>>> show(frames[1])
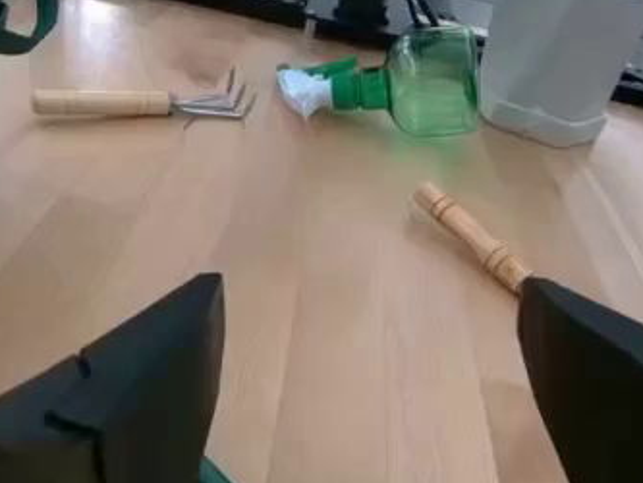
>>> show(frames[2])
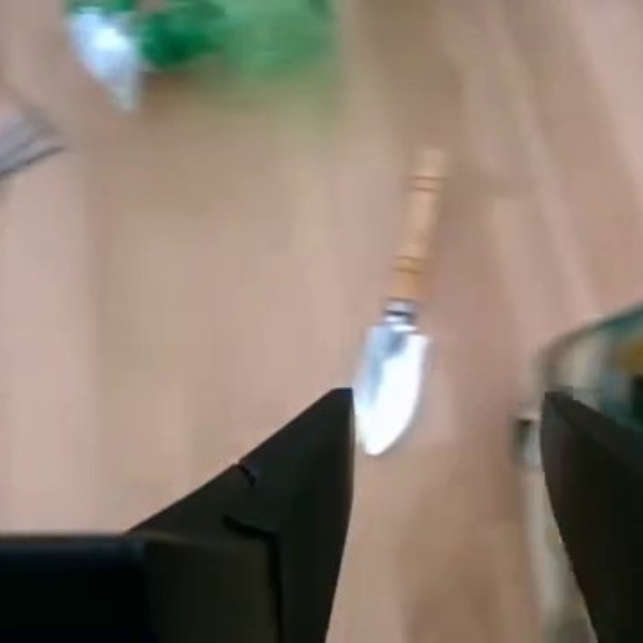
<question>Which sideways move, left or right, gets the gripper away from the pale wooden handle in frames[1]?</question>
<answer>right</answer>
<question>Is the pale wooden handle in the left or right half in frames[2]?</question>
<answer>right</answer>
